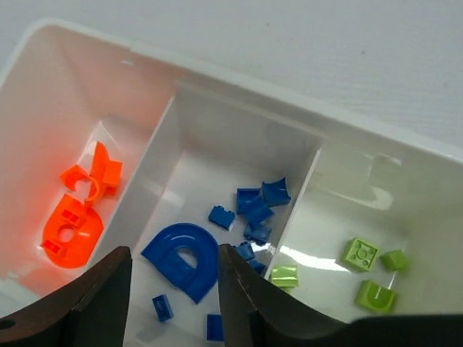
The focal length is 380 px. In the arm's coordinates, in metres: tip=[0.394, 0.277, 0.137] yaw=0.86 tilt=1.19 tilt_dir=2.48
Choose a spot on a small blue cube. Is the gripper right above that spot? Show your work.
Small blue cube: at (161, 302)
Where the gripper would land: (200, 280)
Gap right in the image ≈ -0.026 m
Gap up in the image ≈ -0.013 m
Image right, in the arm's axes = (cos(yaw), sin(yaw)) = (cos(0.86), sin(0.86)) = (0.652, 0.758)
Image up, in the arm's axes = (-sin(yaw), cos(yaw)) = (-0.758, 0.652)
Move = gap right × image right + gap up × image up = -0.026 × (0.652, 0.758) + (-0.013) × (-0.758, 0.652) = (-0.007, -0.028) m
Goal = tip + move = (0.394, 0.277) + (-0.007, -0.028) = (0.387, 0.249) m
Distance to move = √((-0.007)² + (-0.028)²) = 0.029 m
Lined up (within 0.02 m)? 0.029 ≥ 0.02, so no
